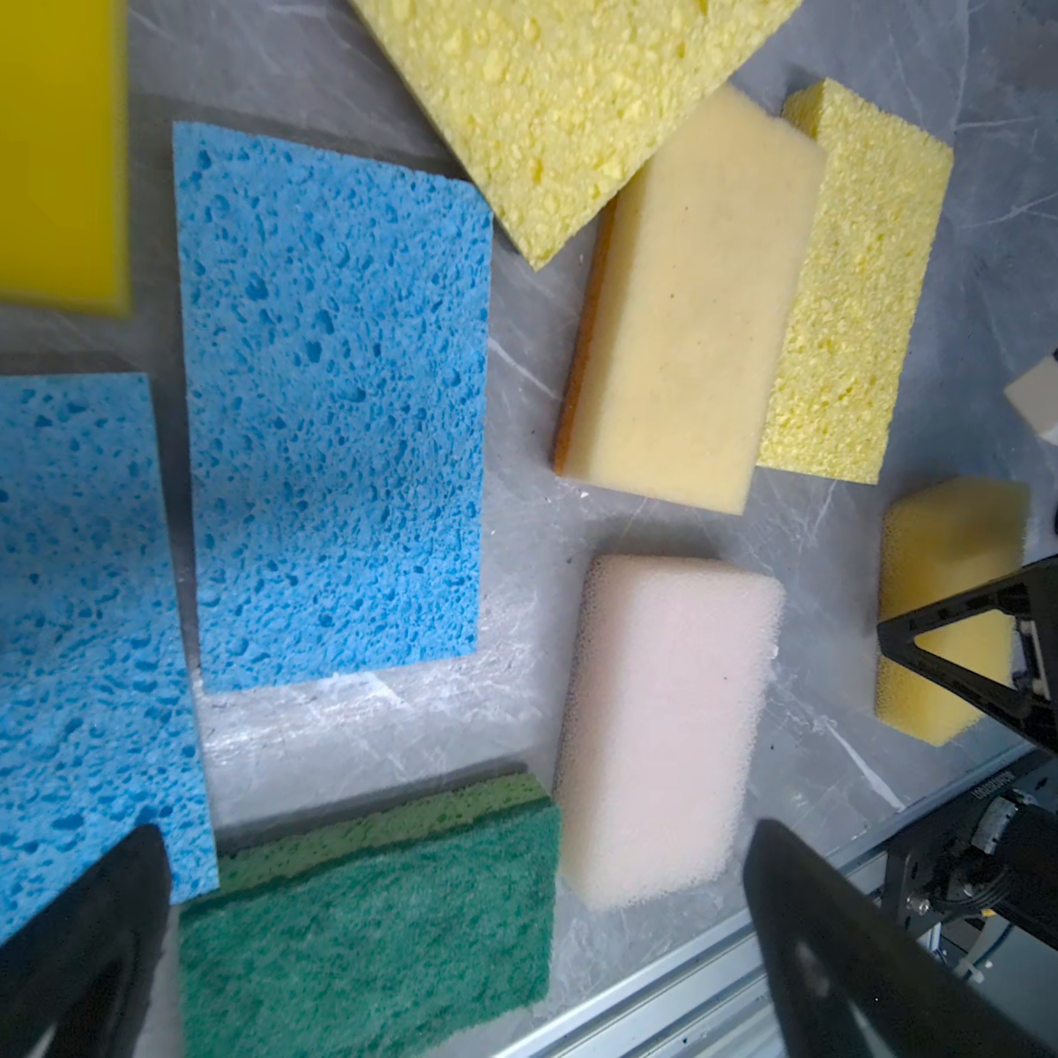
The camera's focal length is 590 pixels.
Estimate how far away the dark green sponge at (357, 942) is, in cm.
17.3
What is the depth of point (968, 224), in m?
0.27
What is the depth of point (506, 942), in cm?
19.4
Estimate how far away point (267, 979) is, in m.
0.16
